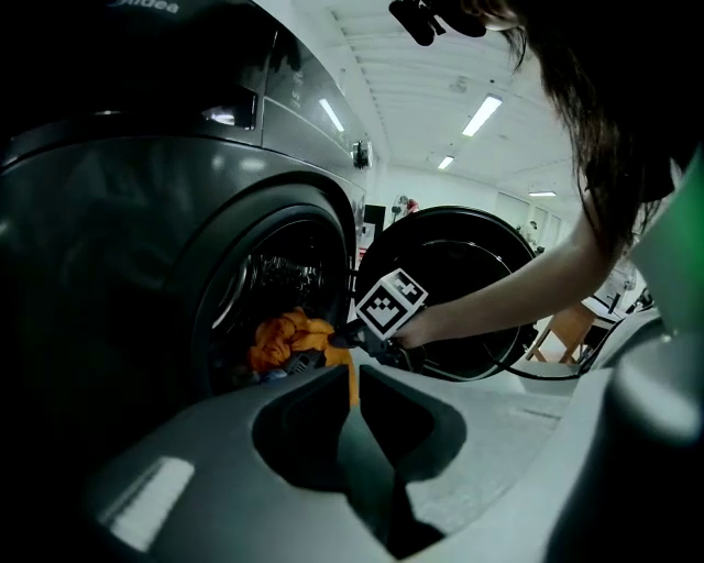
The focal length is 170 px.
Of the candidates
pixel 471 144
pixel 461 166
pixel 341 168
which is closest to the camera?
pixel 341 168

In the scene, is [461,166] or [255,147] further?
[461,166]

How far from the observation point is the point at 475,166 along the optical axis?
322.8 cm

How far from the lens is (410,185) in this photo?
4.515 m

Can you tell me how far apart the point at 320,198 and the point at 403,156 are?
542.8 centimetres

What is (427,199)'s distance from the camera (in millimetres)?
4489

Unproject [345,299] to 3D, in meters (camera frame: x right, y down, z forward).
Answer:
(-0.024, 0.050, 0.464)

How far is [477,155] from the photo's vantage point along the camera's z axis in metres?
2.691

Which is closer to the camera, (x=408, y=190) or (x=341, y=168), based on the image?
(x=341, y=168)

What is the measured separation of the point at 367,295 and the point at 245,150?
0.677ft

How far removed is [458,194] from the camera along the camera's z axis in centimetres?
419.9

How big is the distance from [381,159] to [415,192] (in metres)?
1.409

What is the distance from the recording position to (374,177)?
4.175 m

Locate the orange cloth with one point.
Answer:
[279,337]

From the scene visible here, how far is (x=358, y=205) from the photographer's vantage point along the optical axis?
362mm

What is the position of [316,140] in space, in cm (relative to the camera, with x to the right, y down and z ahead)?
(-4.4, -16.2, 15.3)

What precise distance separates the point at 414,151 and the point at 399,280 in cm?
501.0

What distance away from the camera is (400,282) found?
23.4 centimetres
